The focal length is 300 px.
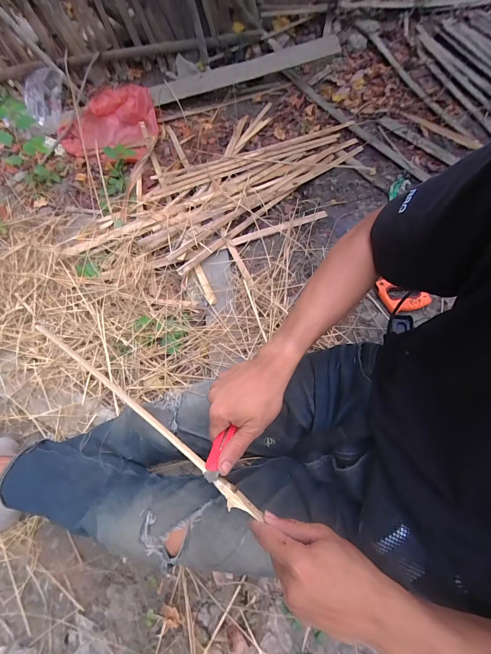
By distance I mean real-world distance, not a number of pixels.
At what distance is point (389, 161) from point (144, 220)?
0.863 meters

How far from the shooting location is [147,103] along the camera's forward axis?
1.162m

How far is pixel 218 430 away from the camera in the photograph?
371 millimetres

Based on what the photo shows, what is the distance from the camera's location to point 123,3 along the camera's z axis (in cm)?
108.5

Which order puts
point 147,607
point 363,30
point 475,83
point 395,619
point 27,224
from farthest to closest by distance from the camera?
point 363,30 > point 475,83 > point 27,224 > point 147,607 > point 395,619

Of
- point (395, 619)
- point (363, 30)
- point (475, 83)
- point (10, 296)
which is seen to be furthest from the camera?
point (363, 30)

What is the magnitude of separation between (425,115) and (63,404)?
1549 millimetres

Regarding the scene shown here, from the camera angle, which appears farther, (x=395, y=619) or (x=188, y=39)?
(x=188, y=39)

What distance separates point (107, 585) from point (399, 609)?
0.672 meters

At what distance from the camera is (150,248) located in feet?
3.088

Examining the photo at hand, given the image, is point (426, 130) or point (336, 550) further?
point (426, 130)

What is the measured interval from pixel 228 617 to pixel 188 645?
3.91 inches

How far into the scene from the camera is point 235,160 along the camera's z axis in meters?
1.067

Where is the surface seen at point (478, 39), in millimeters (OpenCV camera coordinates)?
(955, -1181, 1231)

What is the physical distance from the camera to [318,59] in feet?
3.932

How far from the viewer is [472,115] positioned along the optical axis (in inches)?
41.79

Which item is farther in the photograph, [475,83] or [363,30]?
[363,30]

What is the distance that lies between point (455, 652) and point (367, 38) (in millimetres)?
1880

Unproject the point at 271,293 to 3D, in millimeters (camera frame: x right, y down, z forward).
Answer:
(78, -97, 882)

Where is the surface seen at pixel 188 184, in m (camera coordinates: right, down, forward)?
(-0.197, -0.494, 1.040)

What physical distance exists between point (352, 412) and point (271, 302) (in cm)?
47.9

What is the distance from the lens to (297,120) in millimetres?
1153

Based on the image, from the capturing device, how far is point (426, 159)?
1.028 meters
